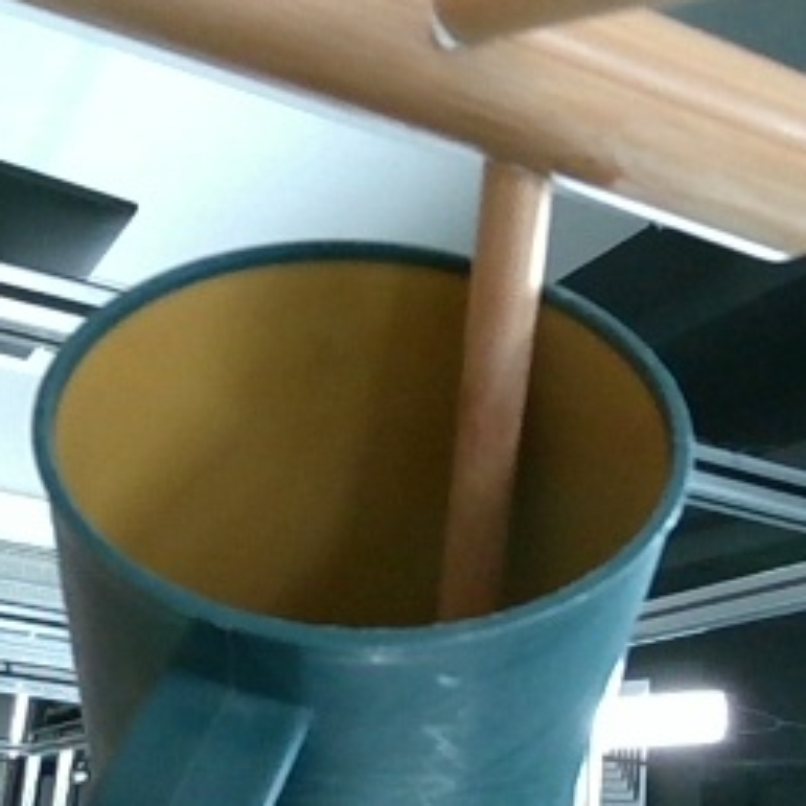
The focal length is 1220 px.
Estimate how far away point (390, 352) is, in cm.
18.4
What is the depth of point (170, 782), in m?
0.123
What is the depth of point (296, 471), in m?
0.193
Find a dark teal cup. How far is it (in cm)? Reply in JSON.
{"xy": [362, 754], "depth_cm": 13.1}
